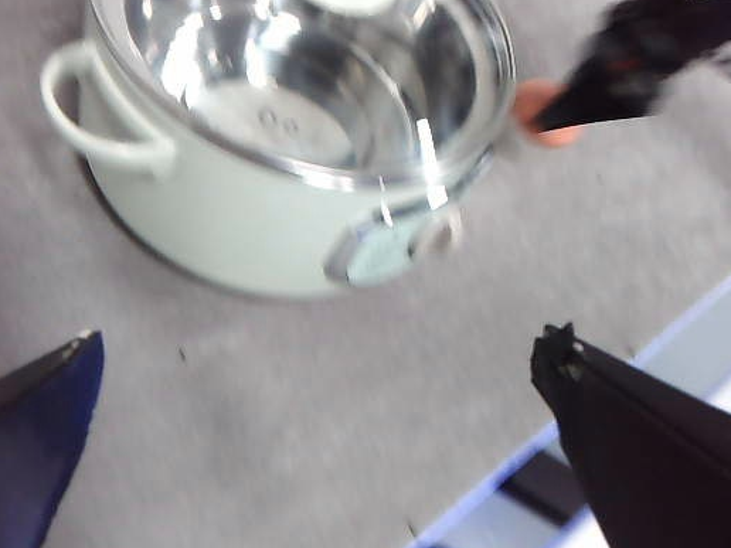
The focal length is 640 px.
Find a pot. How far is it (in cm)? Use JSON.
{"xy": [291, 67], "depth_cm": 48.3}
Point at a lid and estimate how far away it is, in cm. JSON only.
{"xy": [386, 70], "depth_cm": 47.6}
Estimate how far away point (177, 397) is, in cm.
36.0
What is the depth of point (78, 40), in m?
0.478
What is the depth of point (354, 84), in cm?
48.2
